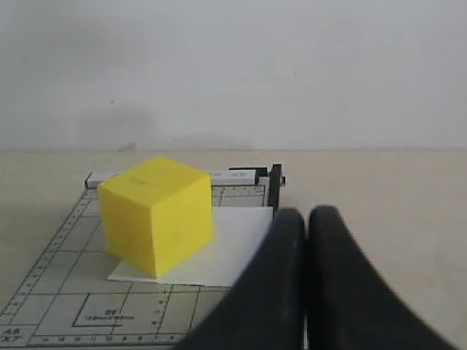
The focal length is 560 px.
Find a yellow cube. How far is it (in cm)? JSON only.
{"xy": [156, 203], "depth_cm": 40.0}
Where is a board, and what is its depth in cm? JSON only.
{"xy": [73, 326], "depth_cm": 37.1}
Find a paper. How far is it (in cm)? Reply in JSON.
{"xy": [220, 262], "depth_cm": 43.2}
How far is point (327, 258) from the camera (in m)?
0.093
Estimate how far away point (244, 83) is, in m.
0.674
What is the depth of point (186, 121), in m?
0.692
